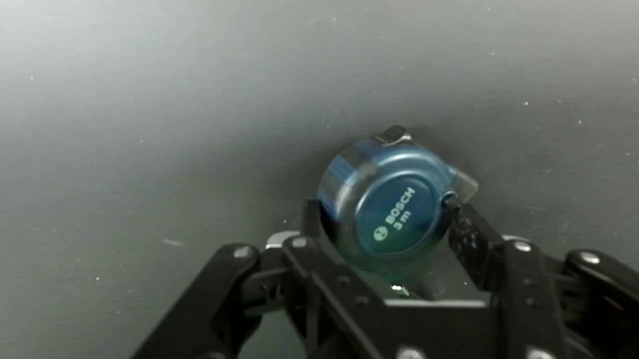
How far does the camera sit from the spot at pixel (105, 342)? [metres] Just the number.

0.229

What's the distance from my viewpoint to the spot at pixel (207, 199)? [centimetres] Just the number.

19.3

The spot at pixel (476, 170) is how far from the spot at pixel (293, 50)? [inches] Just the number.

4.3

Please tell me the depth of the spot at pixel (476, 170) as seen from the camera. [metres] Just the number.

0.188

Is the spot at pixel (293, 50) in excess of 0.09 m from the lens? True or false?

true

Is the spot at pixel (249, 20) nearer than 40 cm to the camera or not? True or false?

true

